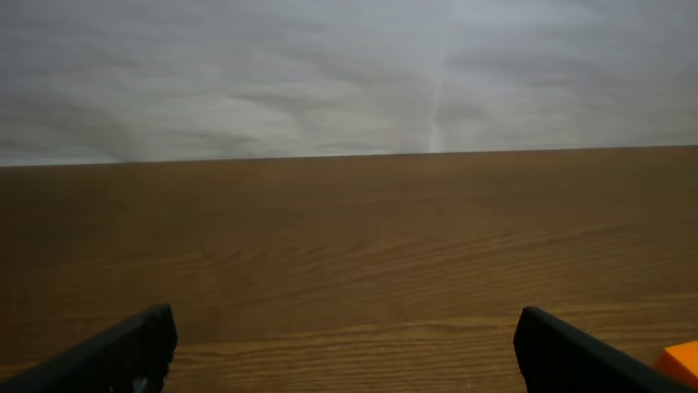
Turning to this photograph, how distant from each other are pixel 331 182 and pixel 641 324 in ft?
1.312

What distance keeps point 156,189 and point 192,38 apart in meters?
0.232

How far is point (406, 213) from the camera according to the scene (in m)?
0.481

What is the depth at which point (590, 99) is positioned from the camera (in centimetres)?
66.6

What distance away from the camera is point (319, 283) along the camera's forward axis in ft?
1.183

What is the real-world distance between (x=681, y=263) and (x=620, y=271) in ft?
0.271

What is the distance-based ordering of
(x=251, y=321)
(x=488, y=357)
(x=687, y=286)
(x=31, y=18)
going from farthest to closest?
1. (x=31, y=18)
2. (x=687, y=286)
3. (x=251, y=321)
4. (x=488, y=357)

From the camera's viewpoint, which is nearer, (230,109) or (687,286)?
(687,286)

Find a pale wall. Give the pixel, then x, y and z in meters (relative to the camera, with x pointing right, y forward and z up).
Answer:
(349, 66), at (0.014, 0.578, 0.215)

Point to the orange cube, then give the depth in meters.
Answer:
(678,360), 0.208 meters

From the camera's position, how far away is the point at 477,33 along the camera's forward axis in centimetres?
57.8

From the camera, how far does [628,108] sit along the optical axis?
687mm

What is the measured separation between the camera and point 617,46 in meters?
0.621

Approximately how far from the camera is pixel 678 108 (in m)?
0.703

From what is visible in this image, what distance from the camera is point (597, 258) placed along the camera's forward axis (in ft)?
1.327

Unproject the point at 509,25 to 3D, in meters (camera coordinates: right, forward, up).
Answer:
(0.278, 0.578, 0.283)

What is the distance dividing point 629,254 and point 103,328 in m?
0.558

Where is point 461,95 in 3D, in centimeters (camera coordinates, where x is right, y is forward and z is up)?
(21.5, 62.9, 18.2)

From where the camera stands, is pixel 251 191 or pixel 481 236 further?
pixel 251 191
